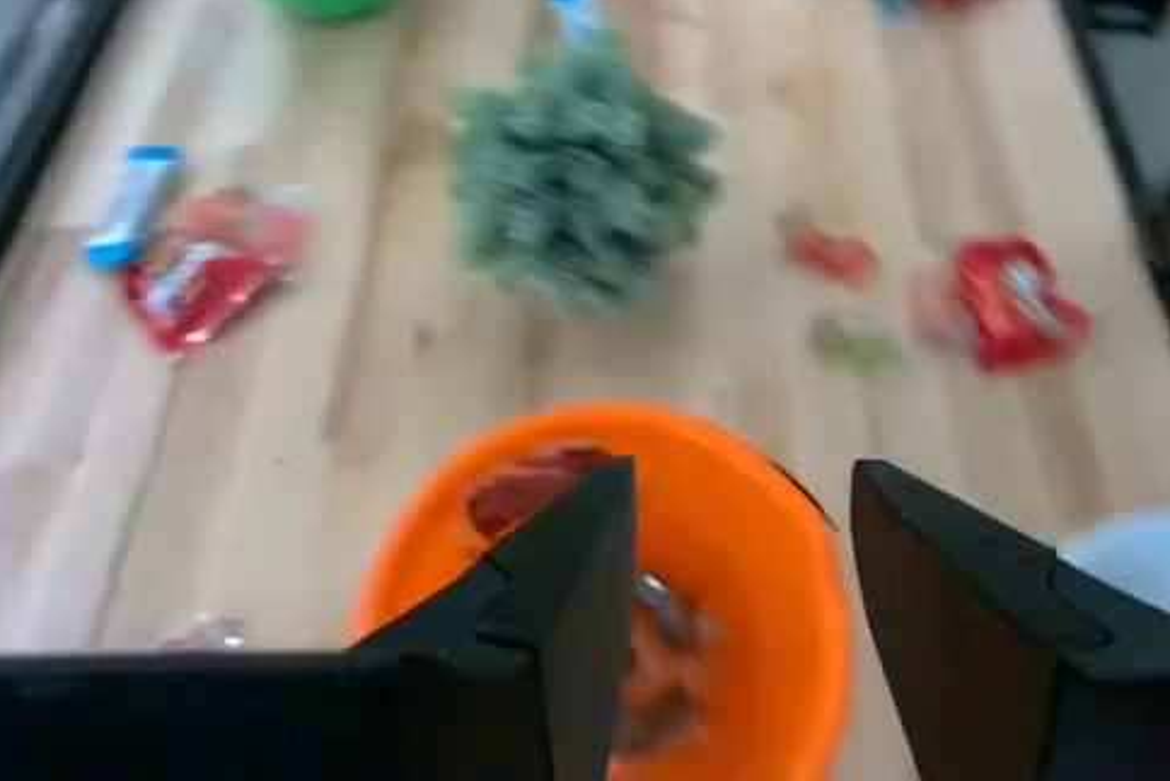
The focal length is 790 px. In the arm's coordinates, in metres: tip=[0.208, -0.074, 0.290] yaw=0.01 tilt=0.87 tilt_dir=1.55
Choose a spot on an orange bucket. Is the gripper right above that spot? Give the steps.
Orange bucket: at (736, 540)
Where the gripper would land: (681, 710)
Gap right in the picture ≈ 0.021 m
Gap up in the picture ≈ 0.058 m
Picture right, in the arm's axes = (cos(yaw), sin(yaw)) = (cos(0.01), sin(0.01)) = (1.000, 0.010)
Picture up, in the arm's axes = (-sin(yaw), cos(yaw)) = (-0.010, 1.000)
Move = gap right × picture right + gap up × picture up = 0.021 × (1.000, 0.010) + 0.058 × (-0.010, 1.000) = (0.020, 0.058) m
Goal = tip + move = (0.208, -0.074) + (0.020, 0.058) = (0.228, -0.016) m
Distance to move = √(0.020² + 0.058²) = 0.061 m
Lined up (within 0.02 m)? 0.061 ≥ 0.02, so no
